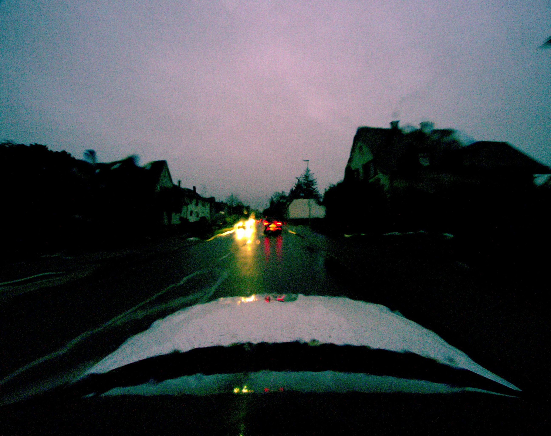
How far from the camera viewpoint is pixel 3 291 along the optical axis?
482 cm

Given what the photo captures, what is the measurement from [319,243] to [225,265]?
6824 millimetres

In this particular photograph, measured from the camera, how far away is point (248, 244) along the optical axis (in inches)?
495

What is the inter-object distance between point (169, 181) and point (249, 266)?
27326 mm

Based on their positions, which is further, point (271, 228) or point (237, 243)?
point (271, 228)

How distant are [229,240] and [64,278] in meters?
9.70

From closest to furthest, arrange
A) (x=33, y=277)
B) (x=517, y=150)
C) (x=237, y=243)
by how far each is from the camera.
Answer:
(x=33, y=277), (x=237, y=243), (x=517, y=150)

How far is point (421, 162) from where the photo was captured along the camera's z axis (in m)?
17.2

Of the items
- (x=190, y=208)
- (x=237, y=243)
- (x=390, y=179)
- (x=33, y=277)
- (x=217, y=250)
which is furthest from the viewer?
(x=190, y=208)

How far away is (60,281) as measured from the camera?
19.3 ft

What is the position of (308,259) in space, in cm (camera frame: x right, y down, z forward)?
(111, 158, 777)

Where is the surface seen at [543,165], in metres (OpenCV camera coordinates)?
(24.62, -4.66, 19.20)

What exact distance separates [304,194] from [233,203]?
2429 centimetres

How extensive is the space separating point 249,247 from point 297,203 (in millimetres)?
51645

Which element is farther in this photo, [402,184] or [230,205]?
[230,205]

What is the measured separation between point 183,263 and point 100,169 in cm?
2775

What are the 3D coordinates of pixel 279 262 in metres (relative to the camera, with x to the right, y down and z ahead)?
(0.01, 1.60, 7.34)

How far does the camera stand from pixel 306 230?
22.0m

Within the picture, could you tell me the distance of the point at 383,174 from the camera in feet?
57.8

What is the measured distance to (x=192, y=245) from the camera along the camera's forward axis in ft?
46.3

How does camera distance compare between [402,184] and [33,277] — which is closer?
[33,277]

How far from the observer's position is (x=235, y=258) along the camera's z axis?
814cm

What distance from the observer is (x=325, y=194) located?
16553 millimetres
